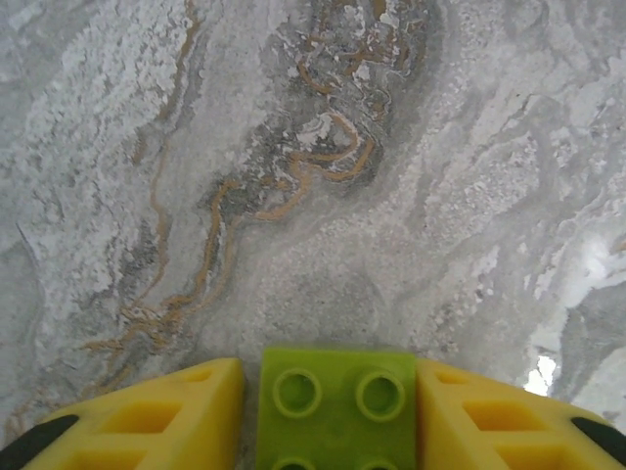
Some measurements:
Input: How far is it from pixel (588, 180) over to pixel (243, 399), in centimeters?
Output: Around 10.9 cm, point to point.
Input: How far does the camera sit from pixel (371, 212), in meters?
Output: Close to 0.104 m.
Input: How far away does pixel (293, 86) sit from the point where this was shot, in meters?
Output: Around 0.111 m.
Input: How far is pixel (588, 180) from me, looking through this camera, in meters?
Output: It's roughly 0.106 m from the lens.
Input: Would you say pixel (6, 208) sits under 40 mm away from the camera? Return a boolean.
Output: False
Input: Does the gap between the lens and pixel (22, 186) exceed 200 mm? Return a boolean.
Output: False
